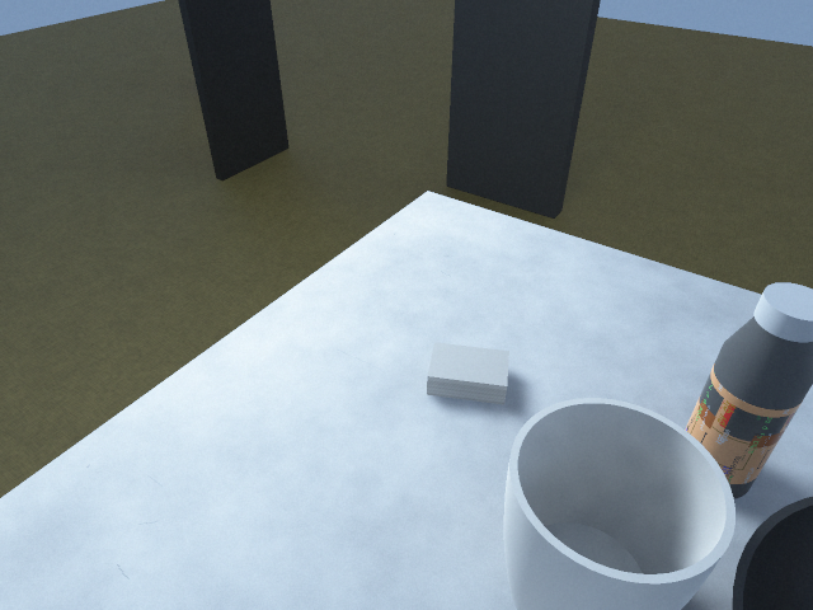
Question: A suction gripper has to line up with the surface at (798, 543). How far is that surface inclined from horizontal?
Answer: 57°.

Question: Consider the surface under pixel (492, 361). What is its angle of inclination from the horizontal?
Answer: 0°.

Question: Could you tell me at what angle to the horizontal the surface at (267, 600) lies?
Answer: 0°.

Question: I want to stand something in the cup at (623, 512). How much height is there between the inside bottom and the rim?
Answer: 8.7 cm.

